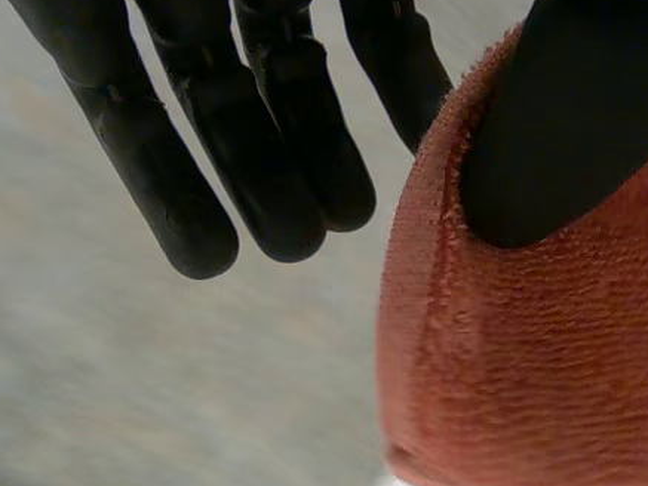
Estimate the distance between the camera and the surface at (202, 425). Round it. Answer: 51 cm
The surface at (22, 470) — depth? Round it. Answer: 48 cm
Let me check the distance from the surface at (183, 316) to the surface at (202, 425). Round it. Answer: 10 cm
Depth reading at the surface at (338, 360)? Round it. Answer: 53 cm
Estimate the true distance between the surface at (338, 360) and the surface at (203, 390). Round it. Answer: 12 cm
